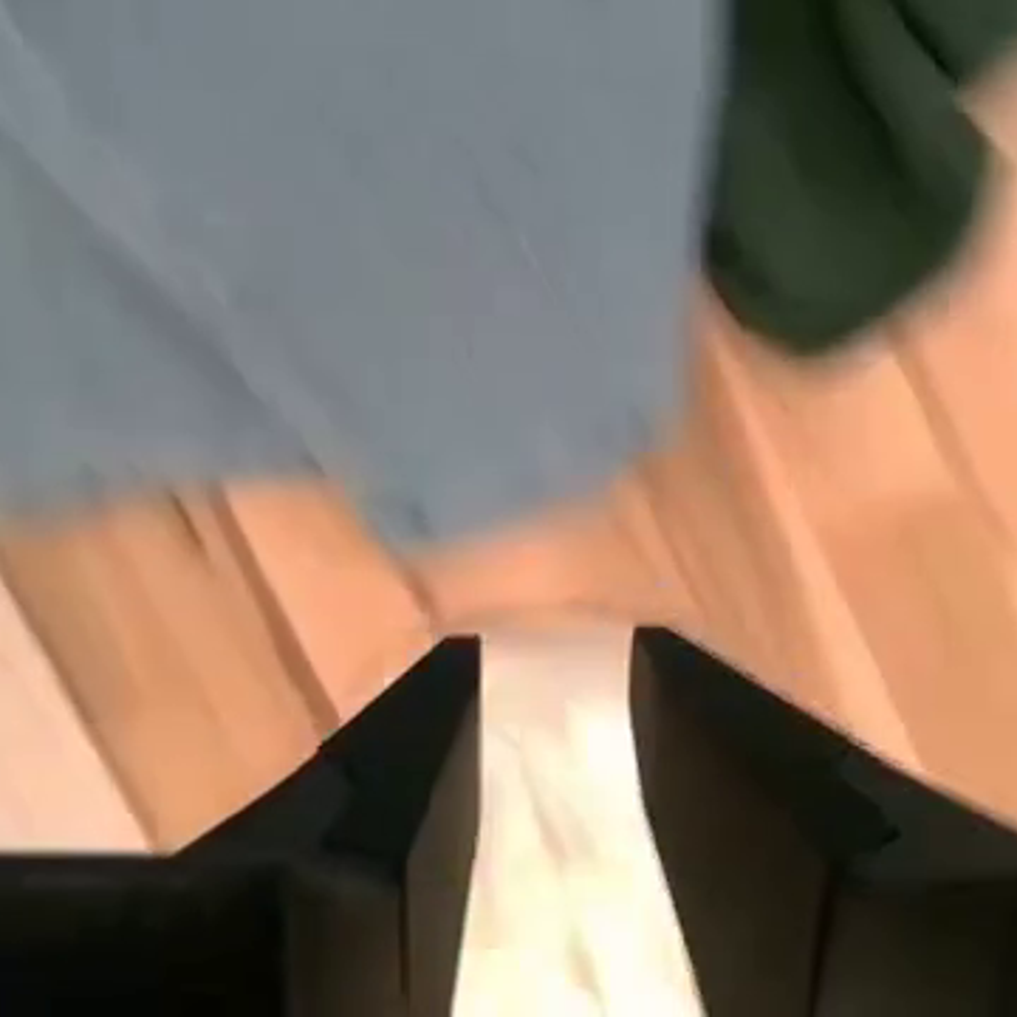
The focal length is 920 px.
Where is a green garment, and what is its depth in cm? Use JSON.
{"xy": [854, 151], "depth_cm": 26.6}
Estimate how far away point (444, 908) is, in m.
0.074
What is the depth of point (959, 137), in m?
0.261
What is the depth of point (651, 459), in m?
0.301
